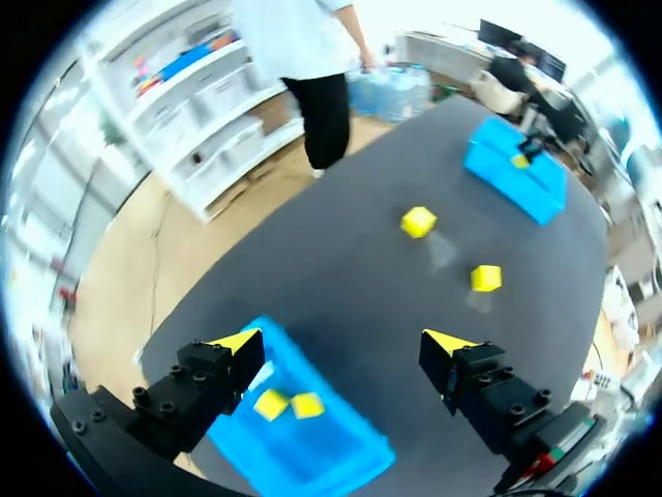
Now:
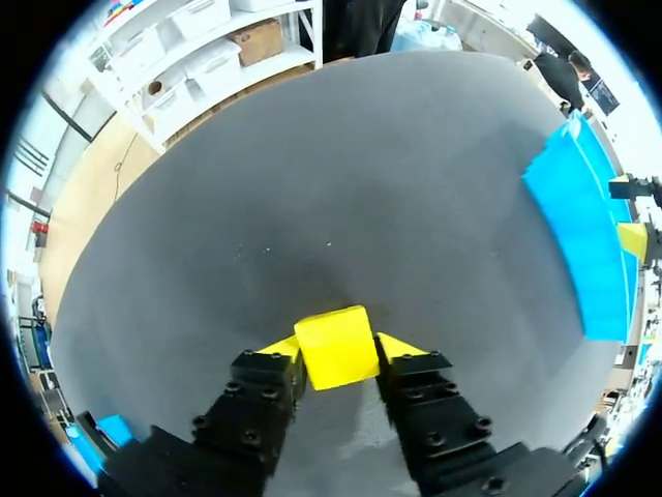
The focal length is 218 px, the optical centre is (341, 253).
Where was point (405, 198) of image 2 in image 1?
[418, 184]
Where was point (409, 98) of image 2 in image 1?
[408, 149]
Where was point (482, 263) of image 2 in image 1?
[452, 197]
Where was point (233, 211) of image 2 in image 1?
[364, 196]
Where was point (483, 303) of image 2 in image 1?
[457, 209]
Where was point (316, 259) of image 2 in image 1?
[397, 204]
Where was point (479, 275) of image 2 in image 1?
[452, 201]
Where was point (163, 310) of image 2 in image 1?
[340, 234]
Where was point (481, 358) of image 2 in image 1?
[466, 227]
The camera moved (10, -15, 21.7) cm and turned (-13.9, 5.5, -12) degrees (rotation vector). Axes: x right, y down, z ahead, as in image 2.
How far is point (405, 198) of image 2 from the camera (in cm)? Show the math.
In image 1: (418, 184)
Lens distortion: too large to triangulate
Depth ≈ 12.7 cm
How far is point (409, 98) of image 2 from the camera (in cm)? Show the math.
In image 1: (408, 149)
Lens distortion: too large to triangulate
Depth ≈ 14.6 cm
